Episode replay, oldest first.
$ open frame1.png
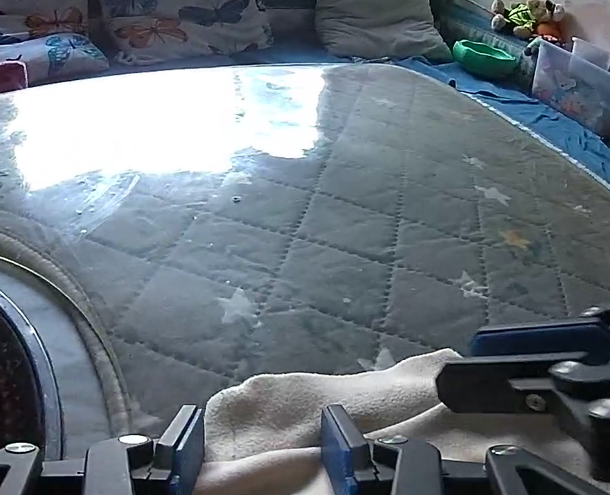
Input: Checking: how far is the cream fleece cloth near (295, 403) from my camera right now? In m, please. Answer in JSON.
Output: {"answer_m": 0.176}
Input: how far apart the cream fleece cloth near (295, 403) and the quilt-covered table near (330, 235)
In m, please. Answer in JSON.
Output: {"answer_m": 0.127}
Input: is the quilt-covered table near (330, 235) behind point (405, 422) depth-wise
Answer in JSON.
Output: {"answer": true}
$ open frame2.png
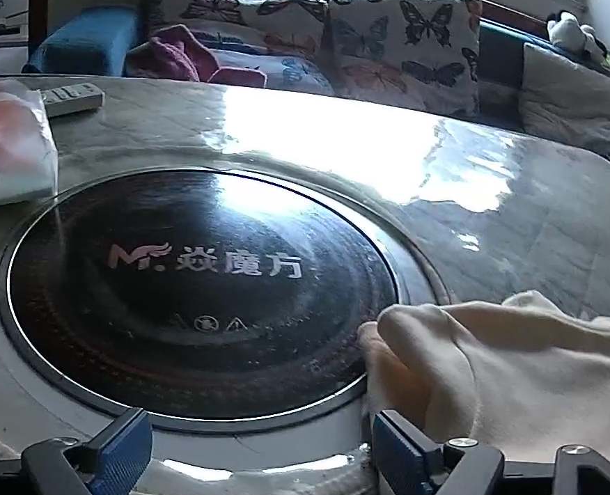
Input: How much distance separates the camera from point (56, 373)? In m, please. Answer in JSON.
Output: {"answer_m": 0.204}
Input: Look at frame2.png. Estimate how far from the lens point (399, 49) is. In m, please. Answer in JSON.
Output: {"answer_m": 1.779}
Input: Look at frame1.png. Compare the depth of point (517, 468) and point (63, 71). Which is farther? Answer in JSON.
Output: {"answer": "point (63, 71)"}
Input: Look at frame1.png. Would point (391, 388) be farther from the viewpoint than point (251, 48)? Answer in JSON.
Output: {"answer": false}
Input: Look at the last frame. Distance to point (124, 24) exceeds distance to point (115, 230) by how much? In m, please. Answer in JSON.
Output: {"answer_m": 1.091}
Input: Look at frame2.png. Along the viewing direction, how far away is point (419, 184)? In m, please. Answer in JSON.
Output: {"answer_m": 0.434}
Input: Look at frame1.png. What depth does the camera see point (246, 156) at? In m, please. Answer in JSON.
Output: {"answer_m": 0.346}
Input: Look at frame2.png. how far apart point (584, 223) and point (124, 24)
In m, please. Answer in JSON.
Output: {"answer_m": 1.398}
